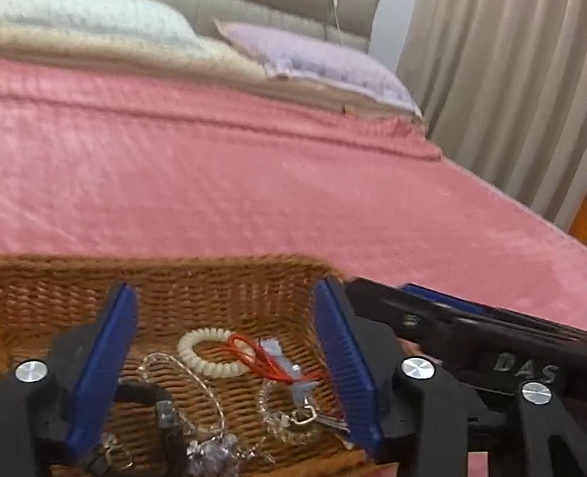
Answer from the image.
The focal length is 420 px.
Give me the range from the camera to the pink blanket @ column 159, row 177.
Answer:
Roughly 56cm.
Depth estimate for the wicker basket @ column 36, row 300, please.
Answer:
The depth is 24cm.
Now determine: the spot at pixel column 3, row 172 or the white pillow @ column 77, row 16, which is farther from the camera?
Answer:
The white pillow @ column 77, row 16 is the farther one.
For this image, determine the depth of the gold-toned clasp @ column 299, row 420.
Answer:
Close to 26cm.
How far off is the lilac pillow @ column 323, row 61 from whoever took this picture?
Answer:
About 129cm from the camera.
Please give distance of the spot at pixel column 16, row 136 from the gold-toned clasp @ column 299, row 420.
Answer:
Close to 57cm.
